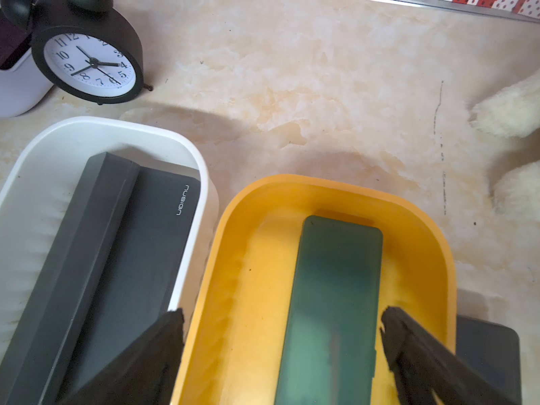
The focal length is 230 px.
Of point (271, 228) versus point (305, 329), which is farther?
point (271, 228)

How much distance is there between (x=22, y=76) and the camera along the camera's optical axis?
25.6 centimetres

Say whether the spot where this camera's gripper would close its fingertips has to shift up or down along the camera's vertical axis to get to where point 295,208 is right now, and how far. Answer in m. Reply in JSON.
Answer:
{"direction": "up", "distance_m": 0.044}

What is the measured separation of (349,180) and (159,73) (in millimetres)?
259

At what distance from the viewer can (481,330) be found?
170 millimetres

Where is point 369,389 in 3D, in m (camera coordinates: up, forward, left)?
(-0.130, 0.167, -0.075)

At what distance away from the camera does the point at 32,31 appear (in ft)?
0.684

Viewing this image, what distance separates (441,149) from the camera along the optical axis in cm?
23.3

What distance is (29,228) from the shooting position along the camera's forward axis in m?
0.205

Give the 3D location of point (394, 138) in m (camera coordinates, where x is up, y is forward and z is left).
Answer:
(0.065, 0.240, -0.136)

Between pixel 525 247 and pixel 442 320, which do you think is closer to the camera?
pixel 442 320

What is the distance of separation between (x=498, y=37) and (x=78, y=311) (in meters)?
0.504

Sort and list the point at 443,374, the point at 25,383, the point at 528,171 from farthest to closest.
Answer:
the point at 528,171
the point at 25,383
the point at 443,374

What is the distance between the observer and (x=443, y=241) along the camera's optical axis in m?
0.149

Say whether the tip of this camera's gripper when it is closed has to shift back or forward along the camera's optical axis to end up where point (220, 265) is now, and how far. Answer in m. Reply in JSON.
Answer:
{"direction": "forward", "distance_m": 0.075}

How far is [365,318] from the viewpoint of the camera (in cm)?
17.7

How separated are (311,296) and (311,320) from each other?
1.7 cm

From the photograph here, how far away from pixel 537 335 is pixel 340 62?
0.315m

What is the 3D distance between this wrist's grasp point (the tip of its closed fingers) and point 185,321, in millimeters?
100

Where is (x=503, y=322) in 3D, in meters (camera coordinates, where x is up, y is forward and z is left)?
(-0.099, 0.192, -0.207)

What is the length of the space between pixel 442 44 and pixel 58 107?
0.471 m

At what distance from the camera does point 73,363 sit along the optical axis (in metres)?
0.186

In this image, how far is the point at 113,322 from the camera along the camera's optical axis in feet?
0.630

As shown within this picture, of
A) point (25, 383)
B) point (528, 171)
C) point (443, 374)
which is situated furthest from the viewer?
point (528, 171)

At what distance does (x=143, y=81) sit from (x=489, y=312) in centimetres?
43.0

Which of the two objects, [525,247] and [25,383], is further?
[525,247]

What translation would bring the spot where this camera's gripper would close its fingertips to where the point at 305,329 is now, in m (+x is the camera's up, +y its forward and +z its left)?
(-0.044, 0.083, -0.023)
